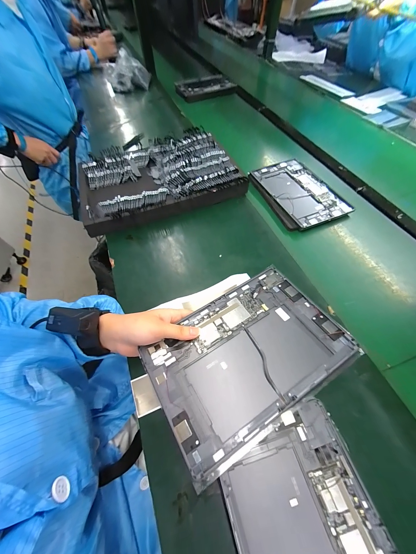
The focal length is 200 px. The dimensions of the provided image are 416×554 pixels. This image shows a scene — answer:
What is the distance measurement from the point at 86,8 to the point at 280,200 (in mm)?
2107

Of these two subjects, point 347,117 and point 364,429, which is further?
point 347,117

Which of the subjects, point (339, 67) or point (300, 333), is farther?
point (339, 67)

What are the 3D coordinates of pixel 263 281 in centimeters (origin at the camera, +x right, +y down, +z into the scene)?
(9.1, 0.9, 34.6)

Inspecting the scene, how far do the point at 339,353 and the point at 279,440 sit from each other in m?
0.14

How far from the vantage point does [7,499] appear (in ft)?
0.47

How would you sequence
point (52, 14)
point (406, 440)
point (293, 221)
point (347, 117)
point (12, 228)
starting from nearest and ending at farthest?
1. point (406, 440)
2. point (293, 221)
3. point (347, 117)
4. point (52, 14)
5. point (12, 228)

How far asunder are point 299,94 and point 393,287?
1.26 metres

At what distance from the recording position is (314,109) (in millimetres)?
1058

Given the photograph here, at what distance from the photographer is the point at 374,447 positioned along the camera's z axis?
29.1cm

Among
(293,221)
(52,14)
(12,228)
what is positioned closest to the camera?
(293,221)

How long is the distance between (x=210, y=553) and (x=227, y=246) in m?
0.48

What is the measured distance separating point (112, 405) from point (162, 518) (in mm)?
214

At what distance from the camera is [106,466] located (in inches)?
13.08

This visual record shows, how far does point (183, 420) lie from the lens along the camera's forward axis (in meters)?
0.23

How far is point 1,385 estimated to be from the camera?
0.20m

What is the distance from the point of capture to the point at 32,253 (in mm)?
1343

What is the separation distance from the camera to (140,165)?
0.62 m

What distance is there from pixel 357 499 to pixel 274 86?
168.1cm

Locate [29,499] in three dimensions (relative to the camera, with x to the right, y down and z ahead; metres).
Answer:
(-0.141, 0.175, 0.152)

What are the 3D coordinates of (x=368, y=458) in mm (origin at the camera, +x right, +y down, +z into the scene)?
(220, 251, 287)

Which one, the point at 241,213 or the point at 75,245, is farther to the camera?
the point at 75,245

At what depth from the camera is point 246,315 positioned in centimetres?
31.2
